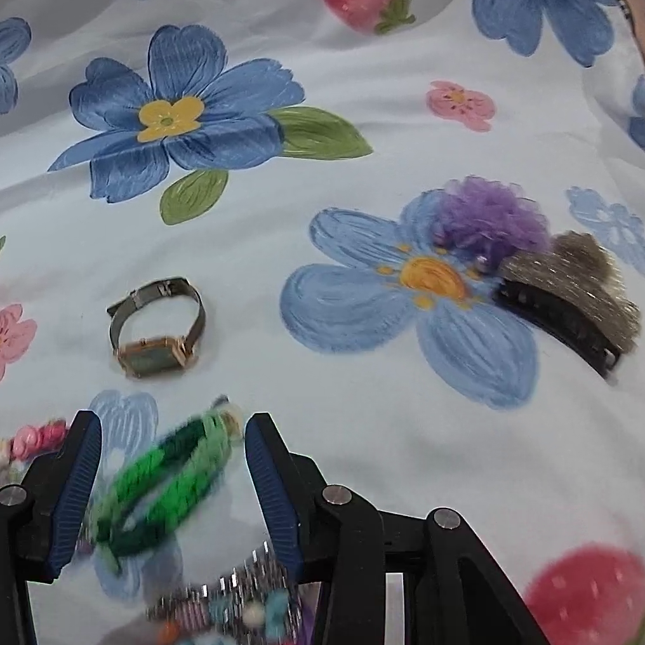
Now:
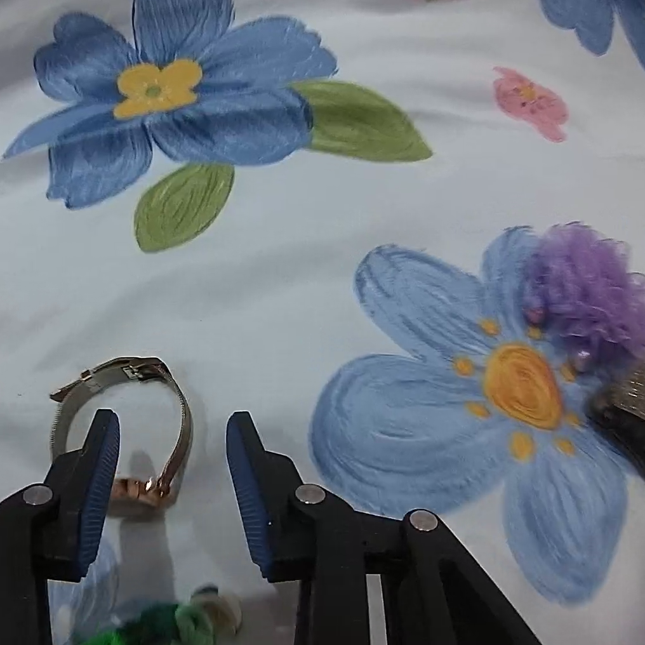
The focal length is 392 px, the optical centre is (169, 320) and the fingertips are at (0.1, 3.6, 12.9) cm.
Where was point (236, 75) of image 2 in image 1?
[229, 107]
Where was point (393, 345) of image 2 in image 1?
[334, 262]
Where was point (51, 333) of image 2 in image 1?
[103, 277]
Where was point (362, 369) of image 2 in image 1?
[310, 269]
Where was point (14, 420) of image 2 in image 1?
[77, 334]
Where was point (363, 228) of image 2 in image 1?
[316, 199]
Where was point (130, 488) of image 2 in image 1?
[166, 343]
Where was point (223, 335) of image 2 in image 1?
[223, 264]
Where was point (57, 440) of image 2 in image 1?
[112, 339]
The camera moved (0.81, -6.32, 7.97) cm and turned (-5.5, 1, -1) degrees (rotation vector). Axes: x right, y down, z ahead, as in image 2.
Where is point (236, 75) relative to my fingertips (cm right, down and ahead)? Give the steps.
In image 1: (229, 107)
Lens distortion: too large to triangulate
Depth ≈ 25.7 cm
Right of the camera ≈ 5.2 cm
Down from the camera ≈ -19.0 cm
From the fingertips = (right, down, depth) - fingertips = (5.2, -19.0, 25.7) - (0.1, 3.6, 12.9) = (5.1, -22.6, 12.8) cm
Between the fingers? no
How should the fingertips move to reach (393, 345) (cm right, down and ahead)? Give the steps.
In image 1: (334, 262)
Lens distortion: too large to triangulate
Depth ≈ 13.2 cm
Right of the camera ≈ 8.6 cm
Down from the camera ≈ 1.0 cm
From the fingertips = (right, down, depth) - fingertips = (8.6, 1.0, 13.2) - (0.1, 3.6, 12.9) = (8.5, -2.6, 0.3) cm
Between the fingers? no
